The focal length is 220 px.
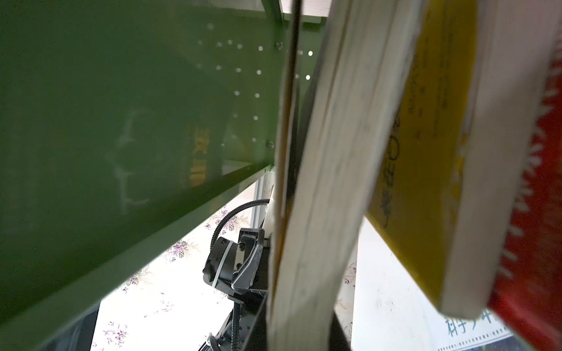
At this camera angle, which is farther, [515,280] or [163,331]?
[163,331]

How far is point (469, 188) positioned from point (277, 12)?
0.934ft

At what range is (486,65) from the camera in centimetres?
5.7

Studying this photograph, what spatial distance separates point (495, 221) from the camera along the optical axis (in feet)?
0.20

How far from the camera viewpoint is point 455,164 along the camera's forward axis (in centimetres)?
6.5

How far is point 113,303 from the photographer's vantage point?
2.829 ft

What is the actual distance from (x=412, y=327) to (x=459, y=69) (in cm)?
44.4

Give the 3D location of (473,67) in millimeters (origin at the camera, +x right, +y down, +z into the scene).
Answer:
(57, -30, 60)

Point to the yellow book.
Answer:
[424, 143]

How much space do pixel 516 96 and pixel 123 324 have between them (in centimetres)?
116.2

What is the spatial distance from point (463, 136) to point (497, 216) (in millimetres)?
24

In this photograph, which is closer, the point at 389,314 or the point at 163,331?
the point at 389,314

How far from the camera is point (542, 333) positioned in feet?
0.16

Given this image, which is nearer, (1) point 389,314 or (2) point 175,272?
(1) point 389,314

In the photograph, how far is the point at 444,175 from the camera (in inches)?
2.75

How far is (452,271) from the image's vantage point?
0.213 ft

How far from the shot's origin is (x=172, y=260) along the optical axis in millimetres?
870

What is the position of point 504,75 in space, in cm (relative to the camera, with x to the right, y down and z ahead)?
(6.3, -2.6, 5.7)
